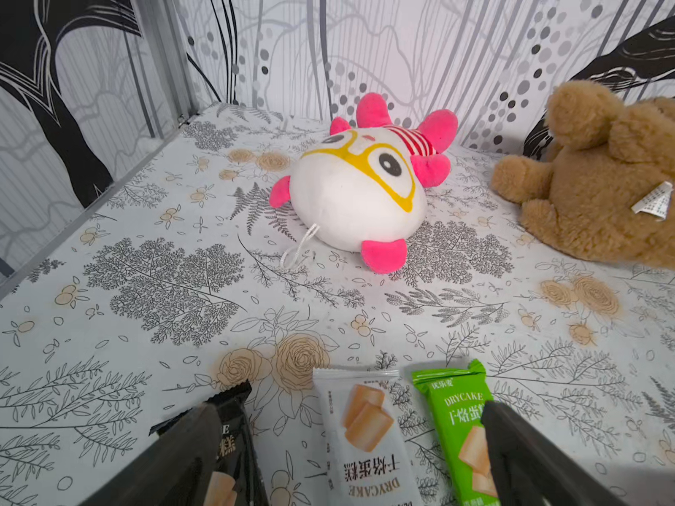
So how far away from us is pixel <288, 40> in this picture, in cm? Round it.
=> Around 39 centimeters
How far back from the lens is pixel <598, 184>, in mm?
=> Around 255 millimeters
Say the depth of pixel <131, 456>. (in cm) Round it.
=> Around 16 centimeters
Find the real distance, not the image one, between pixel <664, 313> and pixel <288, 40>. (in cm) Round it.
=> Around 51 centimeters
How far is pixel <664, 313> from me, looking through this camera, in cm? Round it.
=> Around 27 centimeters
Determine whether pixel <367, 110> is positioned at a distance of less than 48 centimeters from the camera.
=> Yes
